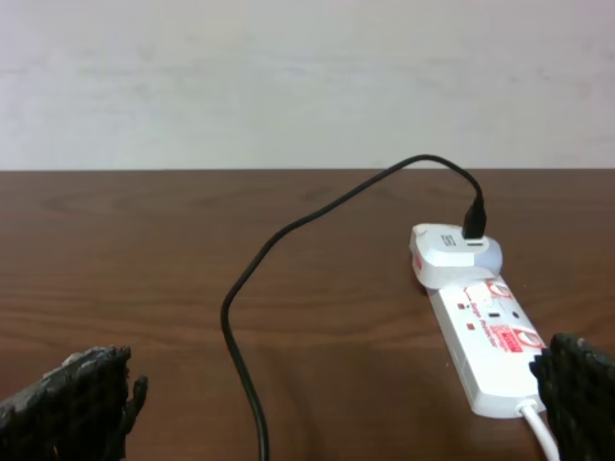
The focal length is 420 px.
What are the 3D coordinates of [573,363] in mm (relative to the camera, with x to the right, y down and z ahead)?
(54, 27, 82)

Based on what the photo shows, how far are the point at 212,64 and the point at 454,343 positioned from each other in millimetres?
454

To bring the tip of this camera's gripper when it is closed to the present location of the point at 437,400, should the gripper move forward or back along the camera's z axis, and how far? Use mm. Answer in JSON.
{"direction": "forward", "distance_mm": 184}

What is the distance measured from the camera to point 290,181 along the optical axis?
0.583 metres

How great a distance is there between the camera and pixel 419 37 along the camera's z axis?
52.5 cm

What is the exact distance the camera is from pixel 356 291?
1.241ft

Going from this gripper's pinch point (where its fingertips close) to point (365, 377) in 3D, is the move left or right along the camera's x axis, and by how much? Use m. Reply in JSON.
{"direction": "right", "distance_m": 0.039}

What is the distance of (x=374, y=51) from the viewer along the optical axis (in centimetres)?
53.5

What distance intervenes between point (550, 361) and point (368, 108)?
0.522 metres

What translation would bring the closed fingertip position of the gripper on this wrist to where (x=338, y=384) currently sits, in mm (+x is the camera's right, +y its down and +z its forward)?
(19, 74, 197)

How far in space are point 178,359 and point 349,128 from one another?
396mm

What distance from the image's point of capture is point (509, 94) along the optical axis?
55.8 cm

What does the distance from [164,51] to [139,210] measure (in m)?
0.210

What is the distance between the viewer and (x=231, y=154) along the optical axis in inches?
24.07

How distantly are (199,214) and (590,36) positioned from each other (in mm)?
547

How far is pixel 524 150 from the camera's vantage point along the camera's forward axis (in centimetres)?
59.9

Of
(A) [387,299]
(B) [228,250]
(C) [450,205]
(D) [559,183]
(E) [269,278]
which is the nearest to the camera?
(A) [387,299]

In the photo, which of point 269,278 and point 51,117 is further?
point 51,117

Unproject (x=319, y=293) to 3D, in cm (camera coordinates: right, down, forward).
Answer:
(1.1, 5.7, 37.6)

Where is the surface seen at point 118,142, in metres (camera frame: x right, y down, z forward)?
(-0.272, -0.126, 0.605)

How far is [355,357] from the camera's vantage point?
0.312m

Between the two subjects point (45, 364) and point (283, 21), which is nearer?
point (45, 364)

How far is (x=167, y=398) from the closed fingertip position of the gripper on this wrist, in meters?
0.229

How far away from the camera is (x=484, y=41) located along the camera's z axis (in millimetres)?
525

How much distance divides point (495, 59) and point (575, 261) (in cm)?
28.7

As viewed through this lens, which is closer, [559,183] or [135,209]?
[135,209]

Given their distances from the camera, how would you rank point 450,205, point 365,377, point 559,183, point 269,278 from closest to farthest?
point 365,377 < point 269,278 < point 450,205 < point 559,183
